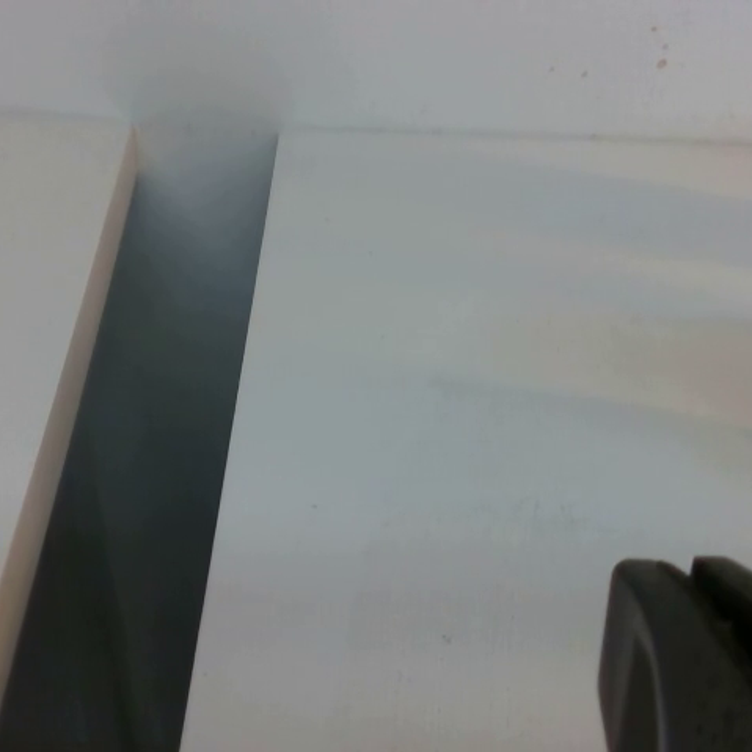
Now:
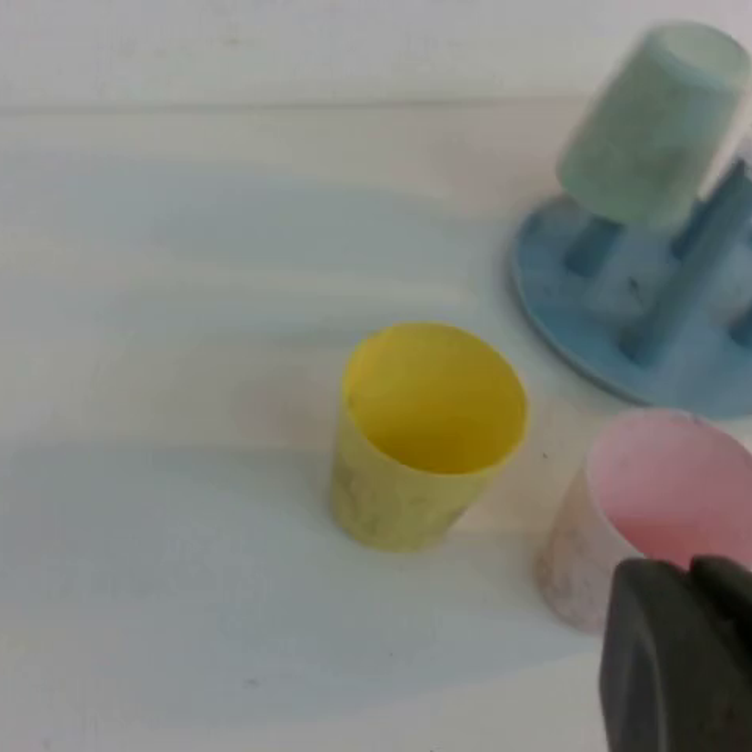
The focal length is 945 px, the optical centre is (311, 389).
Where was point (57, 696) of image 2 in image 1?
[459, 610]
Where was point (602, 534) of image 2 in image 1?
out of view
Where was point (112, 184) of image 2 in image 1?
[536, 185]
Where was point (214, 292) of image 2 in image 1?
[647, 277]
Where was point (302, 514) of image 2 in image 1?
out of view
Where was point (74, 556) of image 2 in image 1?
[484, 481]
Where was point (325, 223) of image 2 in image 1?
out of view
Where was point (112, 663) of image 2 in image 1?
[525, 592]
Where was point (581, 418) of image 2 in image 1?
out of view
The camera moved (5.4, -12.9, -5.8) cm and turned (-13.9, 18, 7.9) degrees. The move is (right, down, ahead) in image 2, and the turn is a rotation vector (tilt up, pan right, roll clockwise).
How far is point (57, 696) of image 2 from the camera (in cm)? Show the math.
In image 1: (459, 610)
Lens distortion: small
Without the rotation = (459, 610) rotated by (13.9, -18, -7.9) degrees = (172, 374)
Disparity in y = 374 - 696 = -322 px
Pixels from centre = 374 - 389 = -15 px
Depth = (focal length * move down - pixels from centre * move ahead) / disparity = (945 * (-12.9) - (-15) * (-5.8)) / (-322) = (-12190.5 - 87) / (-322) = -12277.5 / (-322) = 38.1 cm
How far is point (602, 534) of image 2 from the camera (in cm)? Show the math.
In image 1: out of view, so can't triangulate
Estimated depth: about 36.8 cm
